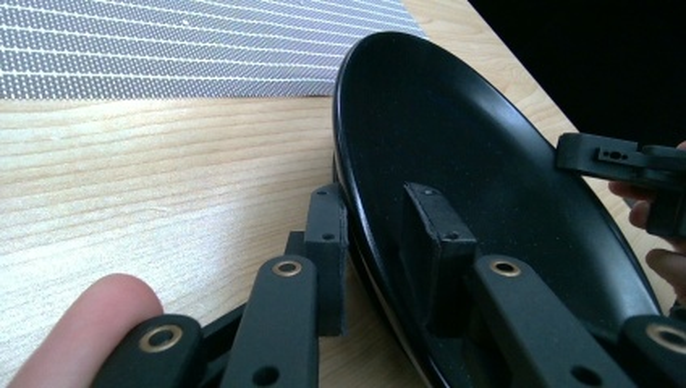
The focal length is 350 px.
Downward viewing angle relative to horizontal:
46°
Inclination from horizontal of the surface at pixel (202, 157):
0°
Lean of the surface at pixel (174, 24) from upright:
89°
